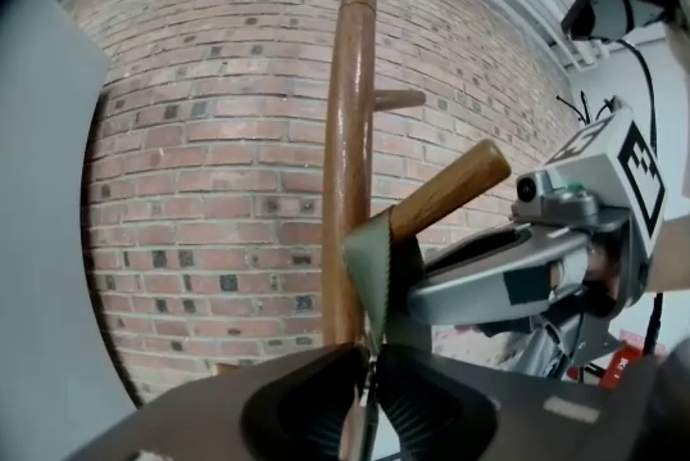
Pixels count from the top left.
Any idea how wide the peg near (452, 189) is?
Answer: 1.6cm
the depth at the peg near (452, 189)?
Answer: The depth is 7.0cm.
